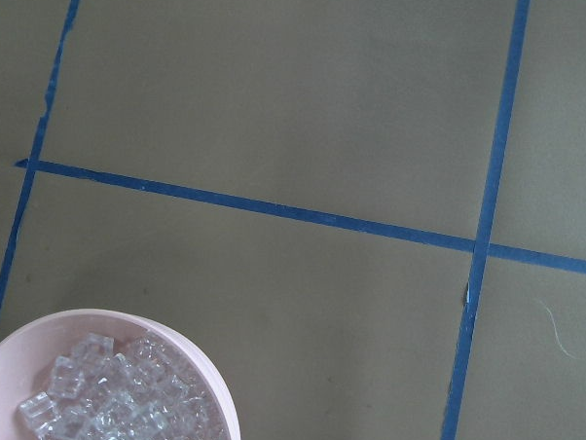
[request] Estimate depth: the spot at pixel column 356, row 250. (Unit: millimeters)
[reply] Somewhere near 368 millimeters.
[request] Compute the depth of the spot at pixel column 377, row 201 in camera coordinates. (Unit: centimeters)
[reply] Maybe 37.0 centimeters.
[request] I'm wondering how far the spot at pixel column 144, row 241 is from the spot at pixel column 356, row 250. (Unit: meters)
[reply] Straight line: 0.185 meters.
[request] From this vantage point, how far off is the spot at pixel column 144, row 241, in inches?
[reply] Around 15.6 inches.
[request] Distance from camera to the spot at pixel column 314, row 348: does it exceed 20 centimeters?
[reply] Yes.
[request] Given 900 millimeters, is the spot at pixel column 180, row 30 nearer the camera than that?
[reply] Yes.
